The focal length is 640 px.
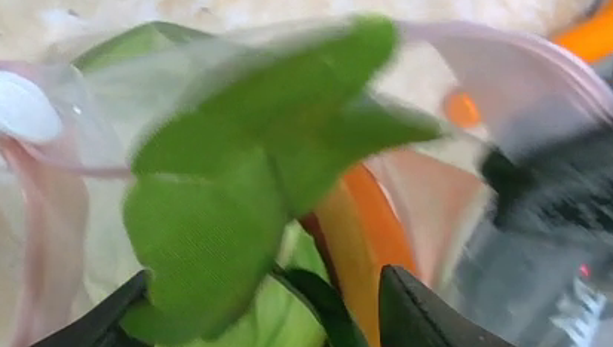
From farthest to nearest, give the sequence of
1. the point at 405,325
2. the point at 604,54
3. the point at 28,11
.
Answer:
the point at 604,54 > the point at 28,11 > the point at 405,325

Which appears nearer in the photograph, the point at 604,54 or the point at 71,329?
the point at 71,329

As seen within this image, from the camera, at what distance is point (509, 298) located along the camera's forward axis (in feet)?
1.545

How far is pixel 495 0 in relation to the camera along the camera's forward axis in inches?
21.09

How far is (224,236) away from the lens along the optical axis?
0.403ft

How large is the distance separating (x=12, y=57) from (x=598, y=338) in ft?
1.526

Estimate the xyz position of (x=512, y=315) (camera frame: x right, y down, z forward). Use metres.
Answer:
(0.149, 0.103, 0.469)

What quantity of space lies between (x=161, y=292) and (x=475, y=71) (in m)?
0.073

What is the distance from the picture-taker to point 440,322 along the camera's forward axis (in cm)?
10.9

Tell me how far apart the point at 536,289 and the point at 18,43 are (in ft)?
1.286

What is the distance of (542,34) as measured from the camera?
0.552 meters

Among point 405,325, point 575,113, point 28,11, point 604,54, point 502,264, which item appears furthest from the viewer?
point 604,54

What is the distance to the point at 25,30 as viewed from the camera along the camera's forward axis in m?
0.361

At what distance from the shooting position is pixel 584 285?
512 millimetres

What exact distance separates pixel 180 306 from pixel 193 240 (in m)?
0.015

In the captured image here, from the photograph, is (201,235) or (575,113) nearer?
(575,113)

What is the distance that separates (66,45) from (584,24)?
0.414m

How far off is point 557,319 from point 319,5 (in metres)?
0.293

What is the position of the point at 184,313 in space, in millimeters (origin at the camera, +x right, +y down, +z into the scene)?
(-25, 28, 128)

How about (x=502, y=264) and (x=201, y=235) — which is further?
(x=502, y=264)

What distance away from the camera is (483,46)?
9.2cm

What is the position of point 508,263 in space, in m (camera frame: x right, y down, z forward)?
(0.148, 0.066, 0.477)

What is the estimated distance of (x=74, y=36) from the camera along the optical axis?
0.373 metres
